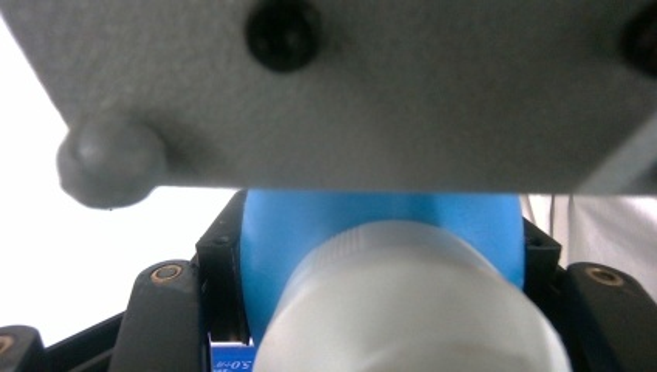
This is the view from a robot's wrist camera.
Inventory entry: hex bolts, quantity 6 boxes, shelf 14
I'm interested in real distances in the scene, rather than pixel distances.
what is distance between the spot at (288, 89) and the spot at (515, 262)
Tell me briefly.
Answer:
About 6.2 centimeters apart.
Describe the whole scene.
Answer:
A close-up from a gripper camera shows a rounded white piece in front of a smooth blue object, with black jaws on either side. A dark grey plate with black holes or screws fills the top. Behind them are a bright white area on the left and pale, folded fabric on the right.
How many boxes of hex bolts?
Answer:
There are 6 boxes of hex bolts.
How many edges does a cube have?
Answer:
Twelve edges
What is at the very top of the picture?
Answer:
It is a dark grey, textured plate that looks like part of the gripper.
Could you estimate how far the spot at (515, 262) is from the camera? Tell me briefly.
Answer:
7.1 centimeters, roughly.
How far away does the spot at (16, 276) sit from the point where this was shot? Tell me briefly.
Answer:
Roughly 32.3 centimeters from the viewpoint.
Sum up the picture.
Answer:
A gripper's black jaws sit on either side of a blue object with a rounded white end, seen from very close up.
